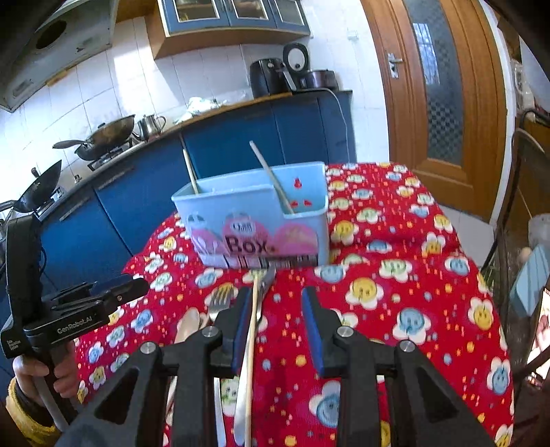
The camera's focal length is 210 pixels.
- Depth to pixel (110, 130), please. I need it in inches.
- That's 22.2 in.
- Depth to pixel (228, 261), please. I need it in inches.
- That's 10.9 in.
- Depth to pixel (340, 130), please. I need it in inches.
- That's 50.2 in.
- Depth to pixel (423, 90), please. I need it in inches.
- That's 31.4 in.
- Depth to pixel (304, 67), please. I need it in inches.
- That's 47.7 in.
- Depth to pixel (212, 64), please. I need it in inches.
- That's 38.7 in.
